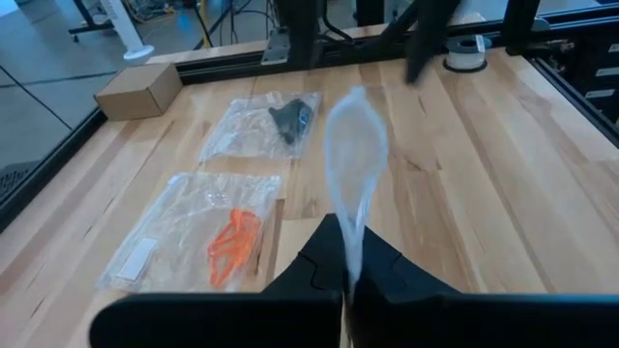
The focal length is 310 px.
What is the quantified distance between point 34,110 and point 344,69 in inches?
118.09

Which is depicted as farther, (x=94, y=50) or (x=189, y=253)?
(x=94, y=50)

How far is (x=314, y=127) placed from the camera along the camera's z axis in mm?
444

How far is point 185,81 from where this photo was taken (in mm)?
611

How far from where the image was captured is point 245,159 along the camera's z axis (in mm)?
414

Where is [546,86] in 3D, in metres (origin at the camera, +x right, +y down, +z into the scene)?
(0.327, -0.126, 0.432)

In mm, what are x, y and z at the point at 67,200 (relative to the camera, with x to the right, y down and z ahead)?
(-325, 31, 412)

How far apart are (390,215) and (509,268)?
0.110 m

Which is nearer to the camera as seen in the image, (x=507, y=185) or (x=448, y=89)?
(x=507, y=185)

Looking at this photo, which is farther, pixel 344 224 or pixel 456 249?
pixel 456 249

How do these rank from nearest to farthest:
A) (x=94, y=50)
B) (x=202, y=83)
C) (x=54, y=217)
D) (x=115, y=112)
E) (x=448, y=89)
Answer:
(x=54, y=217), (x=448, y=89), (x=115, y=112), (x=202, y=83), (x=94, y=50)

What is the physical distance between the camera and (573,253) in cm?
25.9

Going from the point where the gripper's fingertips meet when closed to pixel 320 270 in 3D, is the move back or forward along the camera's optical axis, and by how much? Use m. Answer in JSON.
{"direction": "back", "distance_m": 0.043}

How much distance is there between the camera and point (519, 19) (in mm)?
500

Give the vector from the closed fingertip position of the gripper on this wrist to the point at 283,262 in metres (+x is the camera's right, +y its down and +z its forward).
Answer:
(-0.037, 0.062, 0.186)

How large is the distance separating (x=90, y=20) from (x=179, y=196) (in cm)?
420.4

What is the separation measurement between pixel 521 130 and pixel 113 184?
529mm

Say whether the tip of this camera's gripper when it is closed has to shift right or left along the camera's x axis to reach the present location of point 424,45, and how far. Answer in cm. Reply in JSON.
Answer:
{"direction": "right", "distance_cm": 2.7}

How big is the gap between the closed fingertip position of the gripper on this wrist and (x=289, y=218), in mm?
227

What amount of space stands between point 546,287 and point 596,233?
0.077 meters

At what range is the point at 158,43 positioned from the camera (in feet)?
10.128

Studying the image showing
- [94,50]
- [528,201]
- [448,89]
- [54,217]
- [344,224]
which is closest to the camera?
[344,224]

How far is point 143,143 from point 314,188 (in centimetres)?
29.9

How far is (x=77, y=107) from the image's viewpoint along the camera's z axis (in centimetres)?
240.7

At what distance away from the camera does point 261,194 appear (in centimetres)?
36.1

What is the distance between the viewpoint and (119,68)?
2837 mm

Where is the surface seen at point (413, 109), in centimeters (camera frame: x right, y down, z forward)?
(14.3, -9.4, 44.0)
